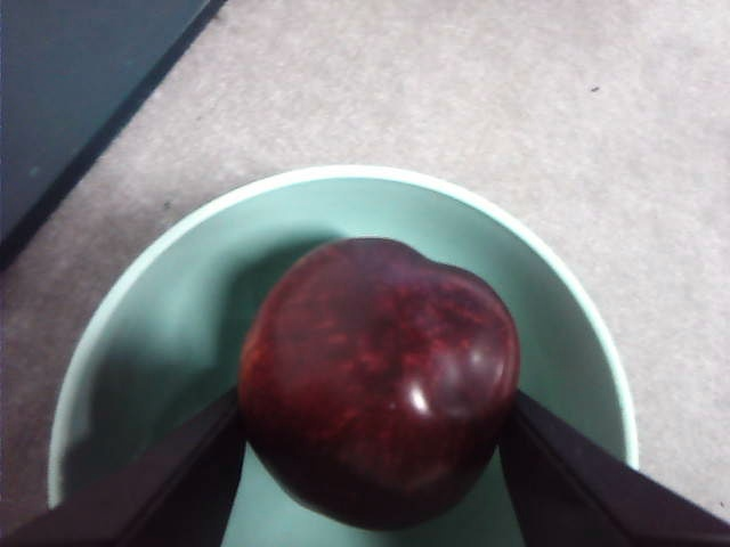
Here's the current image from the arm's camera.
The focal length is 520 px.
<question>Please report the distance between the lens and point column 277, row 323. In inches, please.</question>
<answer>4</answer>
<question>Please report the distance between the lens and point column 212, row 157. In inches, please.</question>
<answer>7</answer>
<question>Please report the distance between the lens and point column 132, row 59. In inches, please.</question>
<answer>7</answer>
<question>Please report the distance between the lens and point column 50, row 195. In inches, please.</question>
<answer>6</answer>
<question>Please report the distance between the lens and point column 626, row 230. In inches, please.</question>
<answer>8</answer>
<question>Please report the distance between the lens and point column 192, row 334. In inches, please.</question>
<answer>5</answer>
